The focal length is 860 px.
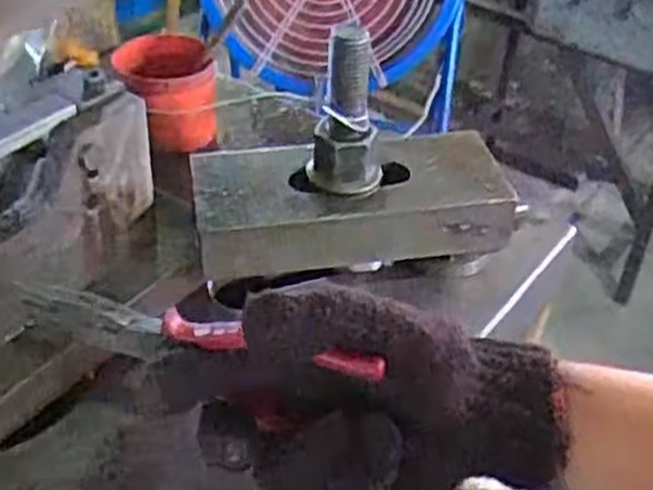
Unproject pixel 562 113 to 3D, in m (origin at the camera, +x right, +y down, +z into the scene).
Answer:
(0.651, -0.363, 2.359)

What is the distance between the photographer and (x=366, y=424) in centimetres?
37.0

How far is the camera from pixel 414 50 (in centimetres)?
153.1

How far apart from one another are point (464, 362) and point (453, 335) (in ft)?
0.045

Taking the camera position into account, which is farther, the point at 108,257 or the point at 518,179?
the point at 518,179

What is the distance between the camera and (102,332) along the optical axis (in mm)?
411

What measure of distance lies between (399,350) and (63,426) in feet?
0.699

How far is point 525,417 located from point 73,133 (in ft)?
0.927

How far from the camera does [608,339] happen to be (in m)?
1.949

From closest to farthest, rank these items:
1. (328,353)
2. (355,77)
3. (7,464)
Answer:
1. (328,353)
2. (7,464)
3. (355,77)

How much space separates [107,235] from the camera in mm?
517

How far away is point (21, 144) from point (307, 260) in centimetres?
18.3

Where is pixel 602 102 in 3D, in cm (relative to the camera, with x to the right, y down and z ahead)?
(77.4, -39.9, 239.5)

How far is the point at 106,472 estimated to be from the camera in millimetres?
454

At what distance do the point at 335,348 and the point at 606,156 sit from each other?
7.081 ft

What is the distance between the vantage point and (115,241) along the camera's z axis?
0.521 meters

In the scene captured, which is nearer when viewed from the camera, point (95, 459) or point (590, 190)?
point (95, 459)

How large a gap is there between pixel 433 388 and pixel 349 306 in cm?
5.4

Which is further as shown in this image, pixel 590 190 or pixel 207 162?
pixel 590 190

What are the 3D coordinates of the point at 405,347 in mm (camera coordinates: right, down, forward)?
(33, 43, 363)

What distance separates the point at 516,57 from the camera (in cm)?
231.9

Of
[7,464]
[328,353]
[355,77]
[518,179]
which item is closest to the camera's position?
[328,353]

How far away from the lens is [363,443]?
37.2 centimetres
